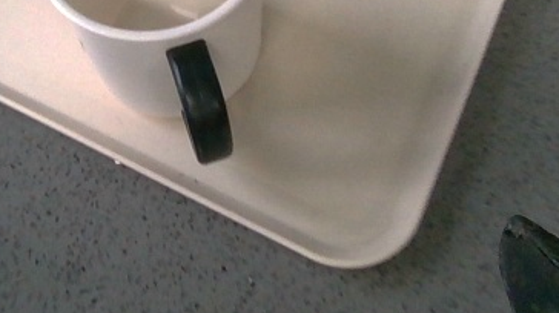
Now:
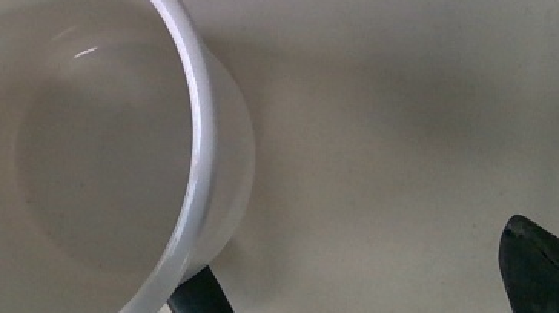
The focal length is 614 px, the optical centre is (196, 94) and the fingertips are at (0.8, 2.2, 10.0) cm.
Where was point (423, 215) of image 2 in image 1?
[345, 118]
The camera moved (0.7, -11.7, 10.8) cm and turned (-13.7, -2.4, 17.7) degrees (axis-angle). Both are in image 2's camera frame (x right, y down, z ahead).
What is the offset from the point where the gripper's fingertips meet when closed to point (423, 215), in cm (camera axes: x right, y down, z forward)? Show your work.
Match in image 1: (345, 118)
Lens distortion: small
Without the rotation = (345, 118) rotated by (13.7, 2.4, -17.7) degrees = (354, -82)
Parallax in y = -82 - 215 = -297 px
Pixels from centre = -82 - 94 = -176 px
Depth = (focal length * move down - pixels from centre * move ahead) / parallax = (614 * (-11.7) - (-176) * 10.8) / (-297) = (-7183.8 - (-1900.8)) / (-297) = -5283 / (-297) = 17.8 cm
Right of the camera = (x - centre x) * depth / focal length = (423 - 196) * 17.8 / 614 = 6.6 cm
Down from the camera = (y - centre y) * depth / focal length = (215 - 94) * 17.8 / 614 = 3.5 cm
Offset = (right, down, depth) - fingertips = (6.6, 3.5, 17.8) - (0.8, 2.2, 10.0) = (5.8, 1.3, 7.8) cm
Would the fingertips close on that exact spot? no
